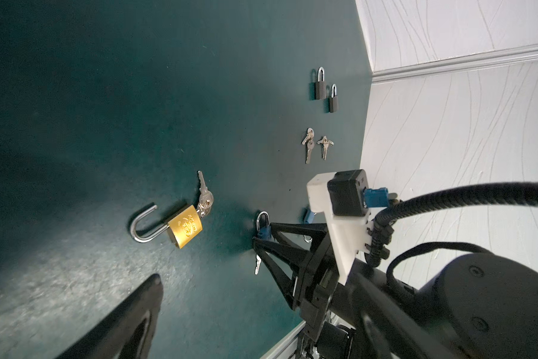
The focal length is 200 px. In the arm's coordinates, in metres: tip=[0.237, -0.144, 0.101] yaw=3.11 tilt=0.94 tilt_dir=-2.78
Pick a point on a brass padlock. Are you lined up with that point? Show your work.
Brass padlock: at (185, 226)
Going straight down, the gripper lands at: (154, 233)
Gap right in the image ≈ 0.021 m
Gap up in the image ≈ -0.001 m
Image right, in the arm's axes = (cos(yaw), sin(yaw)) = (cos(3.11), sin(3.11)) = (-1.000, 0.032)
Image up, in the arm's axes = (-sin(yaw), cos(yaw)) = (-0.032, -1.000)
Move = gap right × image right + gap up × image up = 0.021 × (-1.000, 0.032) + (-0.001) × (-0.032, -1.000) = (-0.021, 0.002) m
New position = tip + move = (0.237, -0.144) + (-0.021, 0.002) = (0.216, -0.142) m
Length of the move = √((-0.021)² + 0.002²) = 0.021 m
Lined up (within 0.02 m)? 0.021 ≥ 0.02, so no
